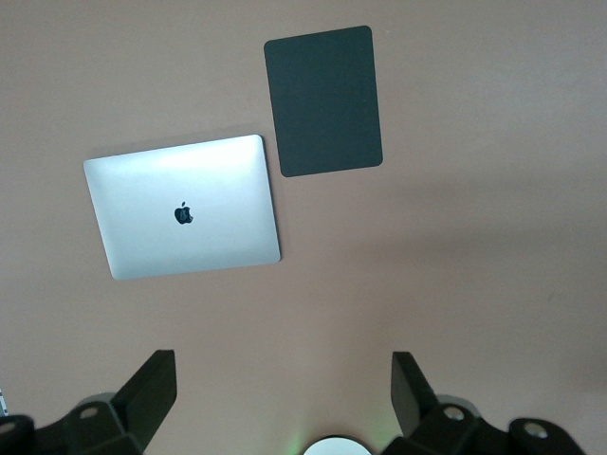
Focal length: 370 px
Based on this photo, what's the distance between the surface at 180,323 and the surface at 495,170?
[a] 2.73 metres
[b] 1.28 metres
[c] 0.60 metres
[c] 0.60 metres
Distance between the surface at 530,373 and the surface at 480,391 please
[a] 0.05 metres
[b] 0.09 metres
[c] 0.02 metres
[b] 0.09 metres
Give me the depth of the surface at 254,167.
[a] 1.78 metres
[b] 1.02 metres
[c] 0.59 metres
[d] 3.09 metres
[c] 0.59 metres
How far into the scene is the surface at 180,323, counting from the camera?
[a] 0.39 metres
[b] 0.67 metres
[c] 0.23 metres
[b] 0.67 metres
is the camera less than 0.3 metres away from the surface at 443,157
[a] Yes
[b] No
[b] No
